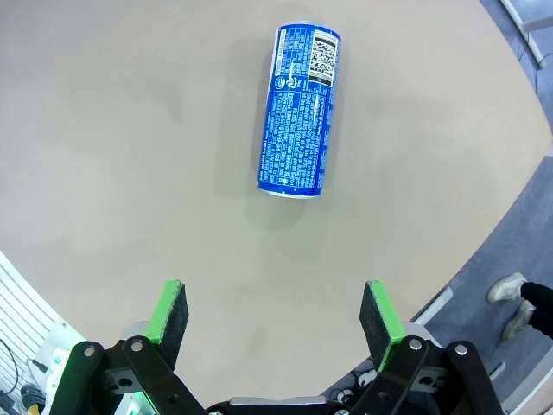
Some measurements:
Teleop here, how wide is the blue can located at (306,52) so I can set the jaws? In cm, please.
Looks like 4.9 cm.

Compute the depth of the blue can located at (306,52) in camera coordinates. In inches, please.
Its depth is about 8.2 in.

